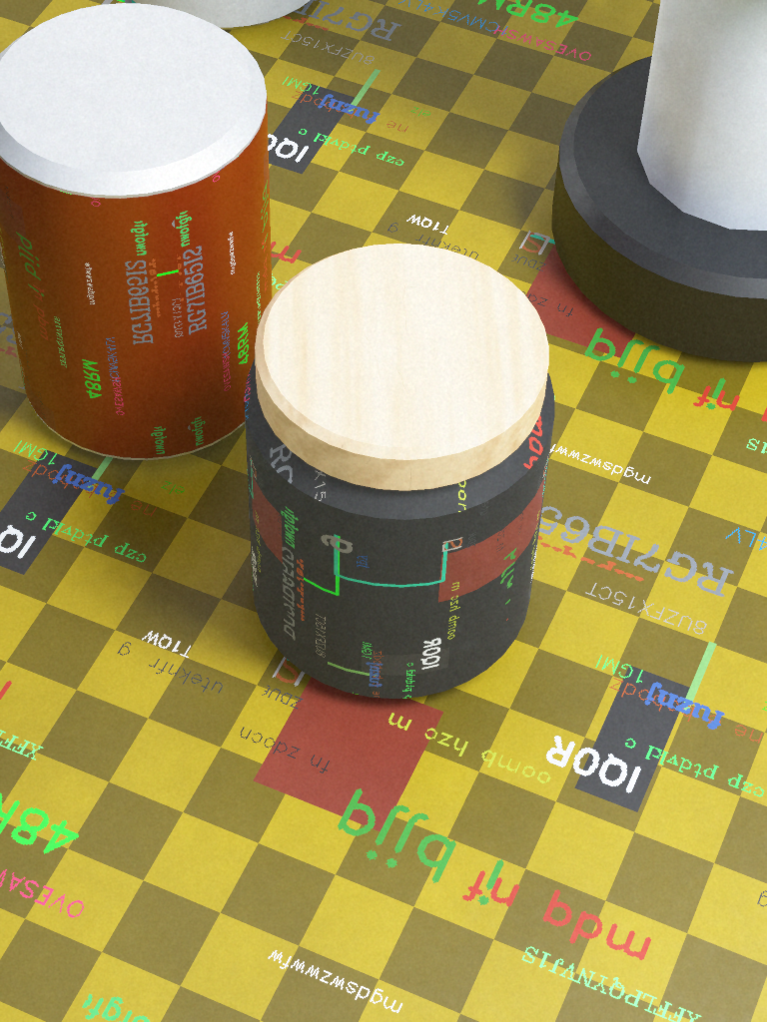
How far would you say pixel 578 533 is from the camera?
580mm

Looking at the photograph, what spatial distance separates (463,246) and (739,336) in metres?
0.096

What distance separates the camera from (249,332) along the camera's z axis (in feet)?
1.877

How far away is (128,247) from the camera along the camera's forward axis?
522 mm

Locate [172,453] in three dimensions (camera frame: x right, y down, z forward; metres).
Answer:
(-0.060, -0.016, 0.587)

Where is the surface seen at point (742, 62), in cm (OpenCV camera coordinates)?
(9.8, -12.3, 56.3)

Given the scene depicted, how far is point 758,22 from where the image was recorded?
0.551 metres

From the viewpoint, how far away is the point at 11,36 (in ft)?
2.327

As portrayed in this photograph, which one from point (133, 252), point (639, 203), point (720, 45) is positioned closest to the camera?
point (133, 252)

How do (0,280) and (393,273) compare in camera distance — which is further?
(0,280)

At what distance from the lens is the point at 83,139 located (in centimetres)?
51.5

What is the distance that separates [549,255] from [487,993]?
0.252m

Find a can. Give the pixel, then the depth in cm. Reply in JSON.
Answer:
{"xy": [135, 226], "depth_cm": 51.7}

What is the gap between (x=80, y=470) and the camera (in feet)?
1.937

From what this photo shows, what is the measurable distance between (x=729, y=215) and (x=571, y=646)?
0.142m

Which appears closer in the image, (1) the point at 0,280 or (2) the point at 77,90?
(2) the point at 77,90

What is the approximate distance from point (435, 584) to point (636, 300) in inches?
6.02

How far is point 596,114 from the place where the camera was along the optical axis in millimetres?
639
